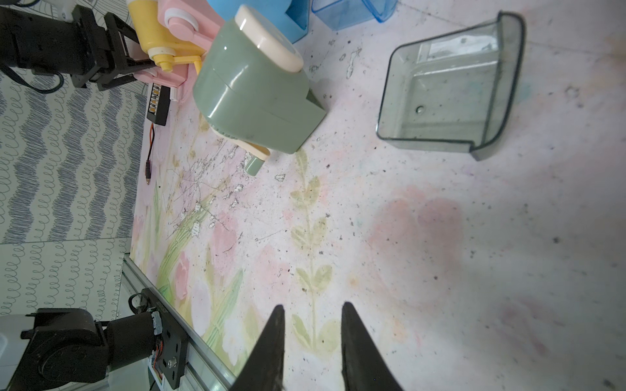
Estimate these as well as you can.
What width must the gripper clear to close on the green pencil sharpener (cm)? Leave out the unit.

7.3

